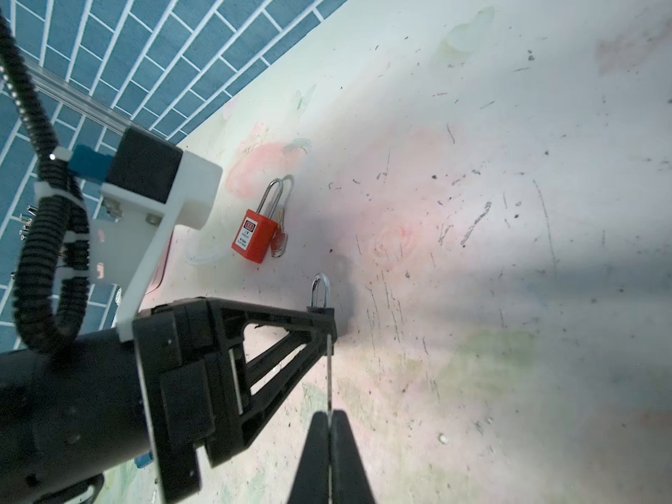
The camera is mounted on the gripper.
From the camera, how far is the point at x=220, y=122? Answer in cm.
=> 53.2 cm.
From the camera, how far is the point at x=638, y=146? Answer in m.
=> 0.137 m.
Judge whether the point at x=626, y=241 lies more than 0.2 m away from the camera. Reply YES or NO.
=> NO.
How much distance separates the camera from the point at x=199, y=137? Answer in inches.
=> 23.1 in.
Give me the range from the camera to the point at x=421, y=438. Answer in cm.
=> 15.2 cm.
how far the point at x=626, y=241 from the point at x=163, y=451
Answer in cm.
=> 20.2 cm.
